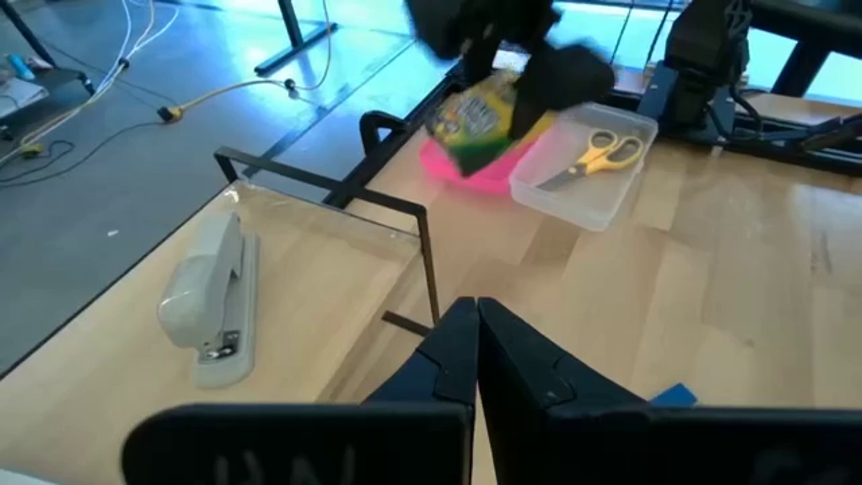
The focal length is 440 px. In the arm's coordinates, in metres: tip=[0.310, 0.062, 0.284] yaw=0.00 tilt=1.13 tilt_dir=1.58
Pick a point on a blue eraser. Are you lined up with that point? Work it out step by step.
Blue eraser: at (683, 395)
Going straight down, the gripper lands: below the image
Offset right in the image ≈ 0.199 m
Offset up in the image ≈ 0.113 m
Image right, in the arm's axes = (cos(yaw), sin(yaw)) = (cos(0.00), sin(0.00)) = (1.000, 0.000)
Image up, in the arm's axes = (-sin(yaw), cos(yaw)) = (0.000, 1.000)
Move = offset right × image right + offset up × image up = 0.199 × (1.000, 0.000) + 0.113 × (0.000, 1.000) = (0.199, 0.113) m
New position = tip + move = (0.310, 0.062) + (0.199, 0.113) = (0.509, 0.175) m
Distance to move = √(0.199² + 0.113²) = 0.229 m
Lined up (within 0.02 m)? 0.229 ≥ 0.02, so no
